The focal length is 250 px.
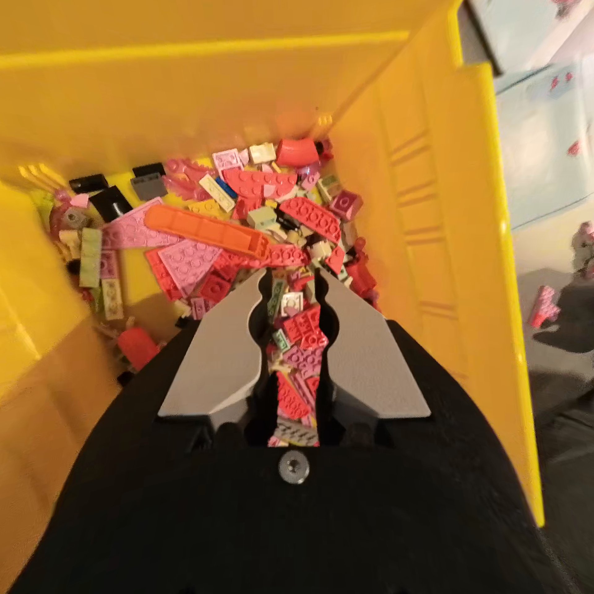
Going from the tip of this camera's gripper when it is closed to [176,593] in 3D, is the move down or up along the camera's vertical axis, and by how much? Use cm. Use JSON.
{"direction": "down", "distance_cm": 5.8}

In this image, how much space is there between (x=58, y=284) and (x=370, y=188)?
0.187 meters

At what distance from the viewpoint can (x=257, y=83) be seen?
0.111m

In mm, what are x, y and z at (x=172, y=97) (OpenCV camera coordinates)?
(-52, -83, 103)

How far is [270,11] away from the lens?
84mm

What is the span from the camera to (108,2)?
67 mm

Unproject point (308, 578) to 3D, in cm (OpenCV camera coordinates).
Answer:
(0.2, 4.2, 3.8)

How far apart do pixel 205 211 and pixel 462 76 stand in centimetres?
14.0

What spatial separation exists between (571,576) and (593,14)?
0.575 m

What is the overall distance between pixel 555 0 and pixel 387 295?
33.9 cm

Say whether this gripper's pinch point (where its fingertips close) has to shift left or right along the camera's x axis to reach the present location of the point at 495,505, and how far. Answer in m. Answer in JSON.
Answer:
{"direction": "right", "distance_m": 0.038}

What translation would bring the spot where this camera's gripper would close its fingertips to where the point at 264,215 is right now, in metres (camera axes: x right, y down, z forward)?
(-0.021, -0.036, 0.006)

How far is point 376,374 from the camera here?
7.4cm

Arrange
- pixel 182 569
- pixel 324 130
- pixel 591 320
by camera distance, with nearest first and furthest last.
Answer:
pixel 182 569, pixel 324 130, pixel 591 320

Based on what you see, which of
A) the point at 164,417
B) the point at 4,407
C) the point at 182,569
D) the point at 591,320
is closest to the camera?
the point at 182,569

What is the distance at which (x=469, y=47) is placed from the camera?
0.706 ft

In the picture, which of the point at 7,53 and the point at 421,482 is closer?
the point at 421,482

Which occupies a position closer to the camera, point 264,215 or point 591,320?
point 264,215

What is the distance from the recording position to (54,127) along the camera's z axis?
3.88 inches

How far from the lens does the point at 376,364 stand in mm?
77

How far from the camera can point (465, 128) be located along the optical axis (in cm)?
10.8

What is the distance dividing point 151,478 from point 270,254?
142mm

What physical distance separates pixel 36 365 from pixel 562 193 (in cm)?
40.5

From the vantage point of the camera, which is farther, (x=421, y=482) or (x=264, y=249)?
(x=264, y=249)

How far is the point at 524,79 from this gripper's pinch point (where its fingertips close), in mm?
262

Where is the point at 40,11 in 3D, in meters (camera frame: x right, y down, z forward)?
(-0.066, -0.074, 0.064)

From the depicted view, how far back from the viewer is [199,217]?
0.487ft
